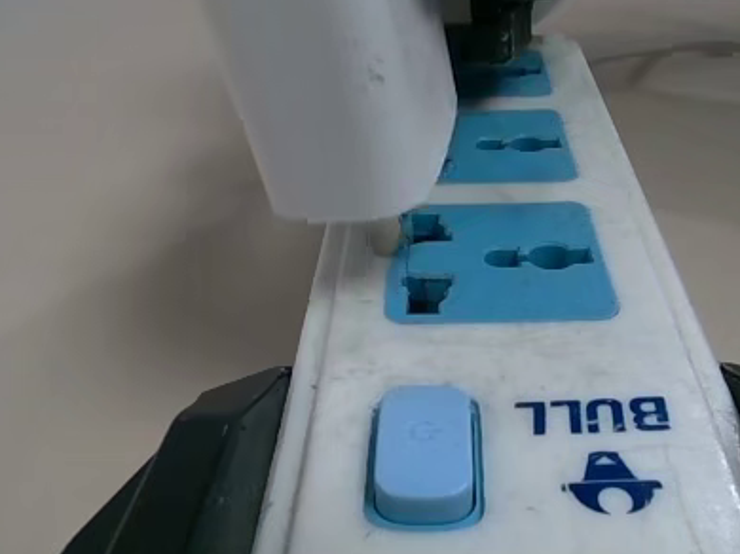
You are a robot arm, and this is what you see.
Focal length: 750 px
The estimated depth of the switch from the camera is 81 mm.
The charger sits 82 mm from the camera.
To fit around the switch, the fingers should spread 12 mm.
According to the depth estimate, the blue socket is 122 mm from the camera.
